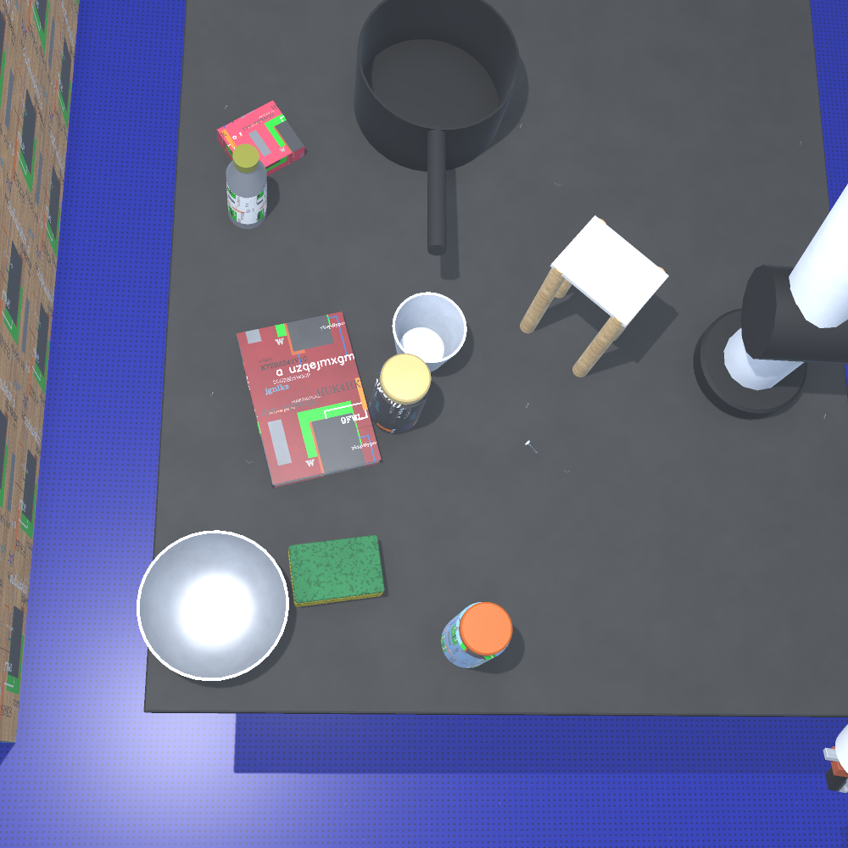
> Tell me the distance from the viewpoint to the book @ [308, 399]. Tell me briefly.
1.50 m, roughly.
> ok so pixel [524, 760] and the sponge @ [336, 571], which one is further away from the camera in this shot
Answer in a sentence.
The more distant is pixel [524, 760].
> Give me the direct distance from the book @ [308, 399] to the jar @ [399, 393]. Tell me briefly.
Straight line: 0.15 m.
